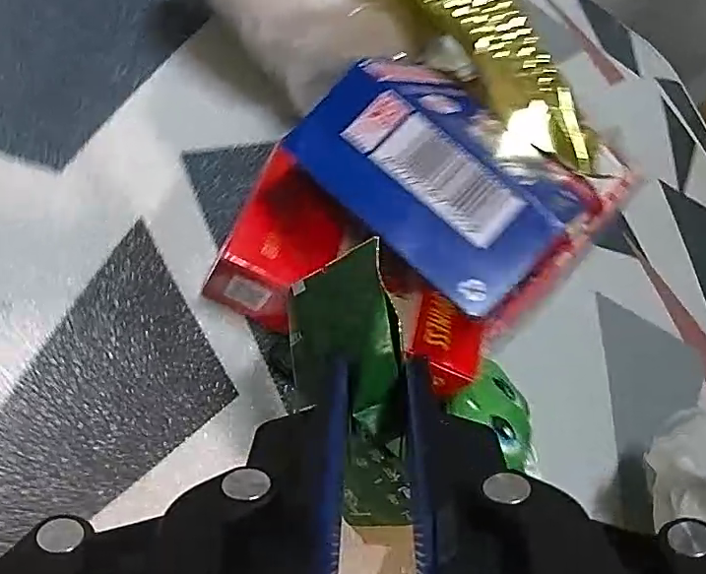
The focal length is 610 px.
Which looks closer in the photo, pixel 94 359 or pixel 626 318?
pixel 94 359

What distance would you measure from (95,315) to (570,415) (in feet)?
0.641

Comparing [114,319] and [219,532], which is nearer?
[219,532]

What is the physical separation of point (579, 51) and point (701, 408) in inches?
12.31

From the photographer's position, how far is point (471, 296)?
0.508 ft

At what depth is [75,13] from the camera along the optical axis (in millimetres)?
203

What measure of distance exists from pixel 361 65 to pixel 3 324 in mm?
129

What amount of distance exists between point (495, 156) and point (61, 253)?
13.3 cm

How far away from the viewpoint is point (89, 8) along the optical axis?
0.208 metres

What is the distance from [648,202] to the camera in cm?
39.2

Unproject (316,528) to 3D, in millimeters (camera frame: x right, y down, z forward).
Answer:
(-5, 34, 80)

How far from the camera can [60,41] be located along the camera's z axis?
0.194 meters

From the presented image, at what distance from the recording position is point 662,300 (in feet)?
1.109

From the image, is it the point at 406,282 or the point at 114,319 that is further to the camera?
the point at 406,282

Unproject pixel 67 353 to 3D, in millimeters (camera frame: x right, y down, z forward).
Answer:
(-79, 20, 154)

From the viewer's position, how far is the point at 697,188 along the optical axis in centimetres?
46.7

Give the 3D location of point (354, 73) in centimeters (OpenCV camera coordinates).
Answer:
(0.0, -6.3, 17.2)

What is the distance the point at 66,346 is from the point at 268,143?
0.113 metres

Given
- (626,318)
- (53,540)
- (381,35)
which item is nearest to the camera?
(53,540)

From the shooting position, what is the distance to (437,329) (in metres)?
0.189

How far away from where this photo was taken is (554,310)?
275 millimetres

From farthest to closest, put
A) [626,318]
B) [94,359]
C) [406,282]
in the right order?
[626,318] > [406,282] > [94,359]

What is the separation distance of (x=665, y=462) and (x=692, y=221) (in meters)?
0.297
